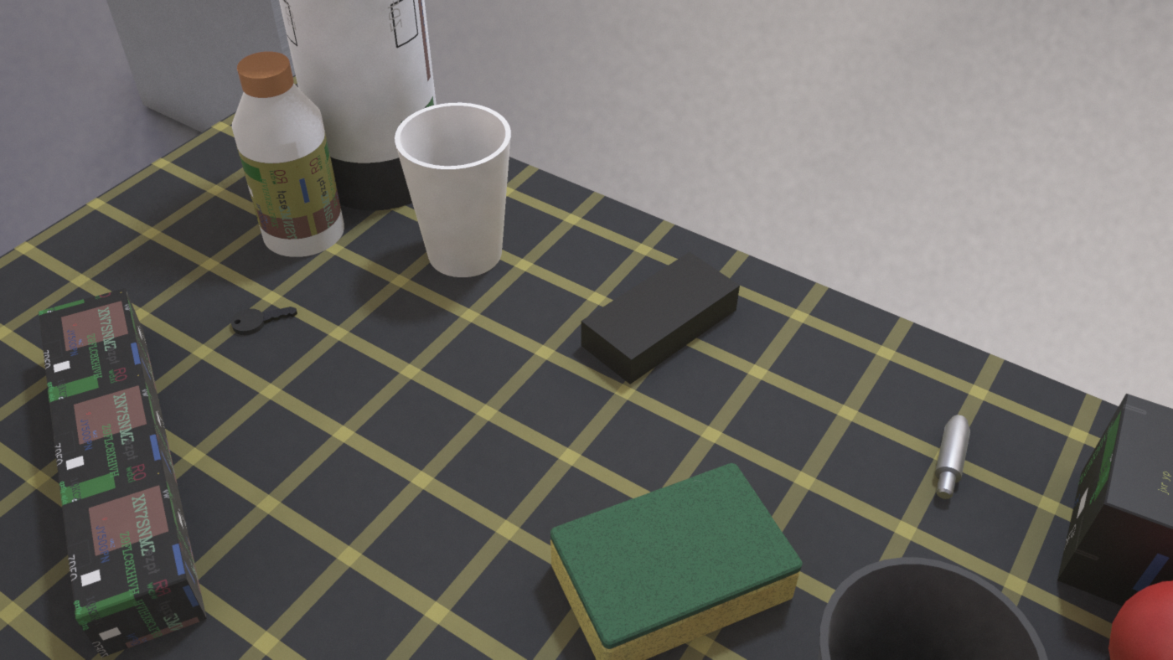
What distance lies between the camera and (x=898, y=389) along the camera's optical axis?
595 millimetres

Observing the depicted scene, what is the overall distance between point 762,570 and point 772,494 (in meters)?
0.074

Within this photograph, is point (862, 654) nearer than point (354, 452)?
Yes

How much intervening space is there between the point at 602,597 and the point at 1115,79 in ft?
6.254

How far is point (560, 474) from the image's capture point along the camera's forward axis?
552mm

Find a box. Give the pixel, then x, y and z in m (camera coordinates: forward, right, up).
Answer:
[116,477], at (0.504, -0.229, -0.072)

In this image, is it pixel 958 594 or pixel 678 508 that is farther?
pixel 678 508

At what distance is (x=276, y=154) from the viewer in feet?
2.027

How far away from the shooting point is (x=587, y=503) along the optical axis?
53.9cm

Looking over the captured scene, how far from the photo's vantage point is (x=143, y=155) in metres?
1.784

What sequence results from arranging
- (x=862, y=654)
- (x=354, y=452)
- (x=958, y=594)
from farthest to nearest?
(x=354, y=452), (x=862, y=654), (x=958, y=594)

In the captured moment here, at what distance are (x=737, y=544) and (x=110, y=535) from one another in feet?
0.959

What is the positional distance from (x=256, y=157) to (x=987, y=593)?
0.464 metres

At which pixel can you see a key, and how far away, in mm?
(258, 319), 628 mm

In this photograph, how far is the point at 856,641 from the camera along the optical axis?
427 millimetres

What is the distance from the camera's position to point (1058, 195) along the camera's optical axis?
1717 mm

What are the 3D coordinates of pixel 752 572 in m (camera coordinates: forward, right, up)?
(0.475, 0.076, -0.111)

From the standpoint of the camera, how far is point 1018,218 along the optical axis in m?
1.675

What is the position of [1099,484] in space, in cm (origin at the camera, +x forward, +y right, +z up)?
(48.9, 24.2, -7.3)
